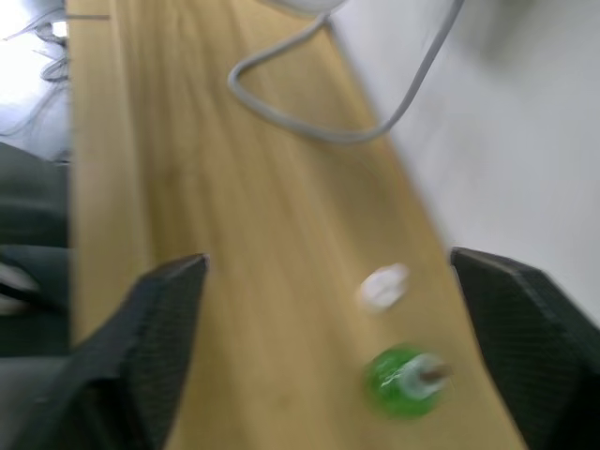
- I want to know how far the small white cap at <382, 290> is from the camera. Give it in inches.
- Estimated at 10.8 inches.
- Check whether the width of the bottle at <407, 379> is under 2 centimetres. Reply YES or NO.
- NO.
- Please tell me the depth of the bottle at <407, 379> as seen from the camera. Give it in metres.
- Roughly 0.222 metres from the viewpoint.
